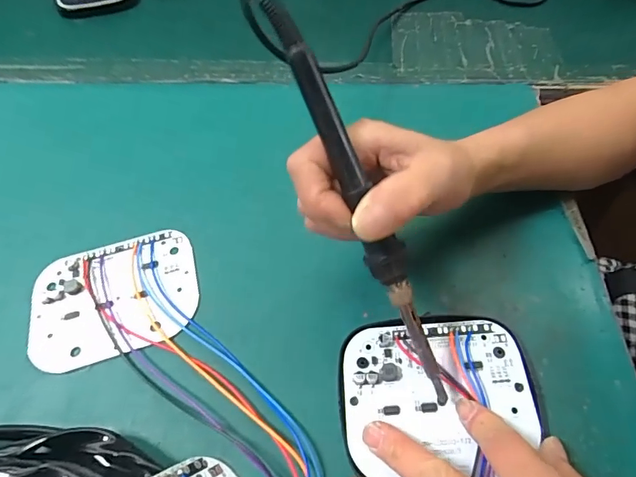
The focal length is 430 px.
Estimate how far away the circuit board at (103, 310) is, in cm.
28.5
